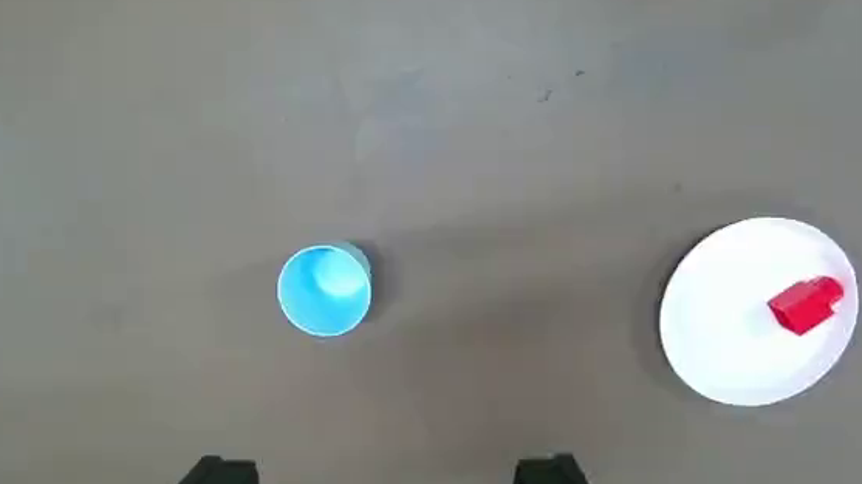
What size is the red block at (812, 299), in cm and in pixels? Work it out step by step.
Actual span ≈ 6.3 cm
Endpoints: (778, 322), (838, 283)
Span in the image = √((838 − 778)² + (322 − 283)²) = 72 px
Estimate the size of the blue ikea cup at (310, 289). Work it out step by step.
Actual span ≈ 8.7 cm
Endpoints: (277, 289), (370, 289)
Span in the image = 370 − 277 = 93 px
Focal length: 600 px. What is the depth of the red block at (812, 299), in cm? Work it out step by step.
Distance from the camera = focal length × actual span ÷ span in the image = 600 × 6.3 ÷ 72 = 52.5 cm
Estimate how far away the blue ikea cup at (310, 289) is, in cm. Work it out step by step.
Distance from the camera = focal length × actual span ÷ span in the image = 600 × 8.7 ÷ 93 = 56.1 cm
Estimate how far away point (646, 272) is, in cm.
56.5
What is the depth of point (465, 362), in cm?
58.7
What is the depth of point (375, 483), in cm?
61.9
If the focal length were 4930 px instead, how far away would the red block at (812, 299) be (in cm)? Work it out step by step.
Distance from the camera = focal length × actual span ÷ span in the image = 4930 × 6.3 ÷ 72 = 431.4 cm
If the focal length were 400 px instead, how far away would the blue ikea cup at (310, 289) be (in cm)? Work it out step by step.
Distance from the camera = focal length × actual span ÷ span in the image = 400 × 8.7 ÷ 93 = 37.4 cm
